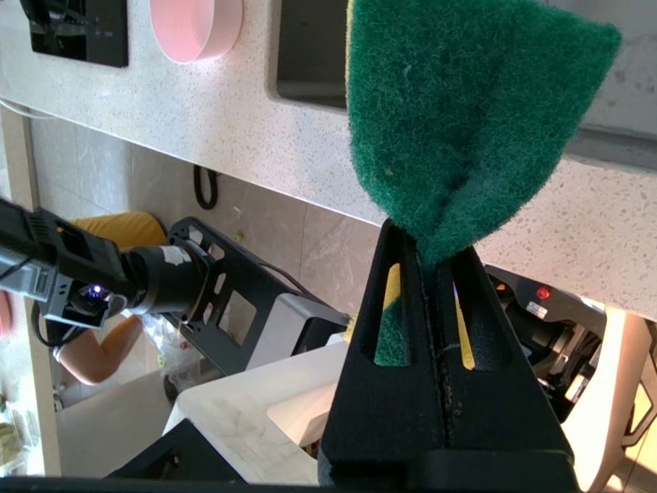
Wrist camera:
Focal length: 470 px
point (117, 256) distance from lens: 56.3 cm
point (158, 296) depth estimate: 60.0 cm
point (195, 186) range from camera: 217.4 cm
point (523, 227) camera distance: 36.2 cm
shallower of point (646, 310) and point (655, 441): point (646, 310)
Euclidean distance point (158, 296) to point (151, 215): 197.5 cm
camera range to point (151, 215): 244.7 cm
